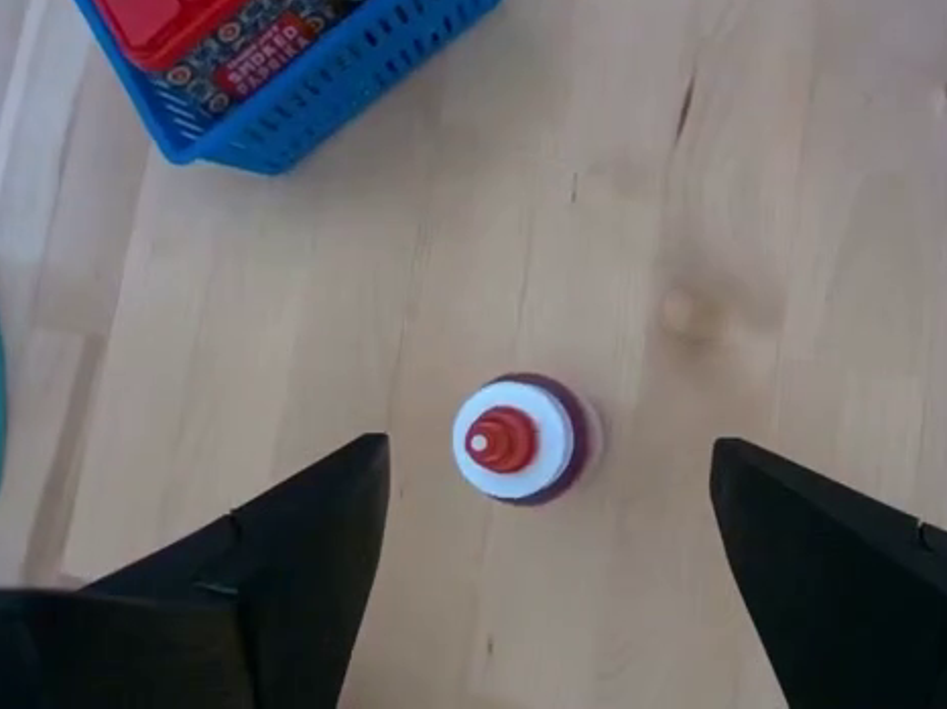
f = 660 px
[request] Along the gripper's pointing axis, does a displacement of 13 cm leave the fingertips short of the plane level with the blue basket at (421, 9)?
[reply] yes
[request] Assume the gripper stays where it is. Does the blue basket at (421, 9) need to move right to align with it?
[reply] yes
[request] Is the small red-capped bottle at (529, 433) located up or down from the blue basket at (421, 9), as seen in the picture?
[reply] down
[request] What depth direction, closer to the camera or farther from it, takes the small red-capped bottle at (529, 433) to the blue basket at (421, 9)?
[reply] farther
